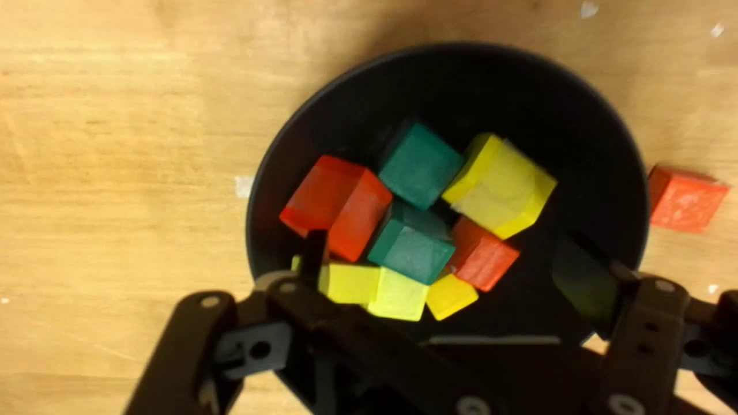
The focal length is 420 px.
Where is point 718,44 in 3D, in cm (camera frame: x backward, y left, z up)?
(-20.4, -16.7, 8.0)

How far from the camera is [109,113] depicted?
0.228 meters

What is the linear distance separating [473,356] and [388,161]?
0.125 metres

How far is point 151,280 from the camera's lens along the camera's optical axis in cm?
27.5

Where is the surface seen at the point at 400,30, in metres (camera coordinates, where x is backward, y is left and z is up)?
(-0.206, -0.015, 0.087)

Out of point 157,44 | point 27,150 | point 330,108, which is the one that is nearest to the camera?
point 330,108

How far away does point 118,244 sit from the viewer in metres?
0.264

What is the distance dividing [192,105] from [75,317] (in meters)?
0.181

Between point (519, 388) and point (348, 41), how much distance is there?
17.8 cm

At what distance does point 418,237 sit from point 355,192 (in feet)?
0.120

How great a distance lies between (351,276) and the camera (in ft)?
0.669

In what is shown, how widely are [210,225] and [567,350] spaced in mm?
216

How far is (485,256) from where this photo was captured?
21.3 cm

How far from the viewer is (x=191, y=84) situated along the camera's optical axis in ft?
0.722

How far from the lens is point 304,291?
0.112 meters

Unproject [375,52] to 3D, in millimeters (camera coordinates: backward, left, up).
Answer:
(-211, -2, 79)

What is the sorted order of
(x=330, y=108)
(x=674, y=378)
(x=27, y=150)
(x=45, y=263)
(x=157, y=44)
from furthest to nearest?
(x=45, y=263) > (x=27, y=150) > (x=157, y=44) > (x=330, y=108) > (x=674, y=378)

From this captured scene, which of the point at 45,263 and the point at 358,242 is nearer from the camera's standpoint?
the point at 358,242

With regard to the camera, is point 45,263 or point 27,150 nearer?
point 27,150

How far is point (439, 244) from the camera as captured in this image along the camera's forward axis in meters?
0.201

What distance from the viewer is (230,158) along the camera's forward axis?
237mm

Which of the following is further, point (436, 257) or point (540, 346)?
point (436, 257)

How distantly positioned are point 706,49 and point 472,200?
135mm
